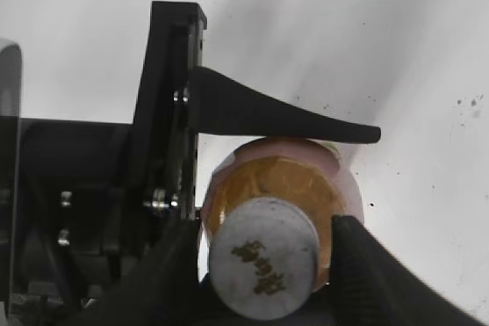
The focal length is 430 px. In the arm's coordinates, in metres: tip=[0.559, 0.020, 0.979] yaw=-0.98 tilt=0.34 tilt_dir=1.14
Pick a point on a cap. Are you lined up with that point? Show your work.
Cap: pixel (262, 260)
Going straight down, the gripper lands at: (264, 250)
Offset right in the image ≈ 0.002 m
Offset up in the image ≈ 0.003 m
Image right, in the arm's axes = (cos(yaw), sin(yaw)) = (cos(-0.98), sin(-0.98)) = (0.557, -0.830)
Image up, in the arm's axes = (-sin(yaw), cos(yaw)) = (0.830, 0.557)
Move = offset right × image right + offset up × image up = 0.002 × (0.557, -0.830) + 0.003 × (0.830, 0.557) = (0.004, 0.000) m
Target = tip + move = (0.559, 0.020) + (0.004, 0.000) = (0.563, 0.020) m
Length of the move = √(0.004² + 0.000²) = 0.004 m
Lined up (within 0.02 m)? 0.004 < 0.02, so yes
